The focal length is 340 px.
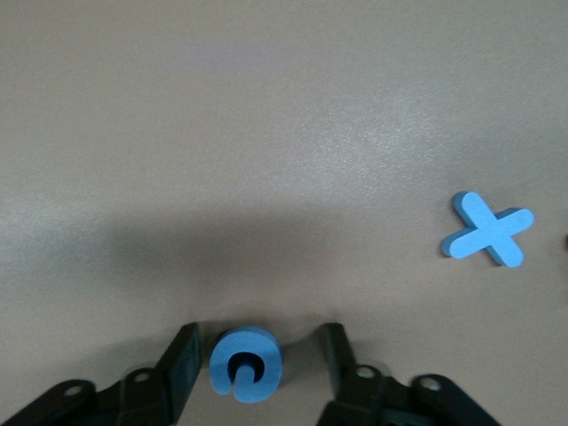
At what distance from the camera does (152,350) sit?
0.149m

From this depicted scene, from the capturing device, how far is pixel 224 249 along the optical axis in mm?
147

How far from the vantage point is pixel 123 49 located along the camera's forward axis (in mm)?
143

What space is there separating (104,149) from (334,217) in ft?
0.334

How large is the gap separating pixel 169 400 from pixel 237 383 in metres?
0.035

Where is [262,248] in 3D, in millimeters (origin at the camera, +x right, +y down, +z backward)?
(-10, 14, -147)

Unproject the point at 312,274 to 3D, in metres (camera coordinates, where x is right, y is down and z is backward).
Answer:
(0.011, 0.026, -0.147)

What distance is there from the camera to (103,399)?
0.108 metres

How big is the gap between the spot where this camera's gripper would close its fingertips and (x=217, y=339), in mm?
24

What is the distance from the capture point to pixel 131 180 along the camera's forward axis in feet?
0.477

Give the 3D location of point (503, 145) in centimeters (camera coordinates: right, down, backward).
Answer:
(9.2, -2.9, -14.5)

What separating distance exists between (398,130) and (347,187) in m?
0.032

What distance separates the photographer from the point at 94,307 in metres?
0.148

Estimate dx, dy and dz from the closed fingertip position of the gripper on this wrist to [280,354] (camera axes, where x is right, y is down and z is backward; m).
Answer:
(0.008, -0.001, 0.020)

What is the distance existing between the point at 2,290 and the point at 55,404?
0.255ft

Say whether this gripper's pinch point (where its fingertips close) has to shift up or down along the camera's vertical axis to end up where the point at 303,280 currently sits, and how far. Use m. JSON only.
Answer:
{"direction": "up", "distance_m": 0.031}

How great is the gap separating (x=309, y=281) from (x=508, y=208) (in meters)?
0.091

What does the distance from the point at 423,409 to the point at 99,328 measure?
0.430 feet

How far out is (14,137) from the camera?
0.145 m

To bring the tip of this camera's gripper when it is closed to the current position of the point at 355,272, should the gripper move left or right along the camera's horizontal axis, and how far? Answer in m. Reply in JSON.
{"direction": "right", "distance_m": 0.041}

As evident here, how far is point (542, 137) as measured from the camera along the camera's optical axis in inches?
5.69

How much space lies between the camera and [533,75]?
14.3cm
